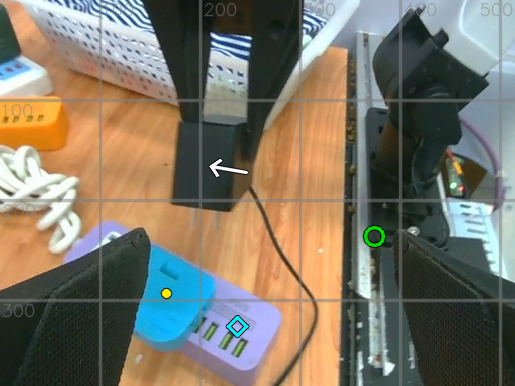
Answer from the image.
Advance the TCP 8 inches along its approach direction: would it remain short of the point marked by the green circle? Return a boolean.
False
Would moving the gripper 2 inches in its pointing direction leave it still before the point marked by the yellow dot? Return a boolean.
False
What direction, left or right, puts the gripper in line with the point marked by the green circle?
Right
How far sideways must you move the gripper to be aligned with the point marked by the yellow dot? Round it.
Left by 3 inches
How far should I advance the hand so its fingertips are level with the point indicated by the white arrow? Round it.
2 inches
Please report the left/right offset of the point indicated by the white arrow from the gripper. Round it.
Left by 1 inch
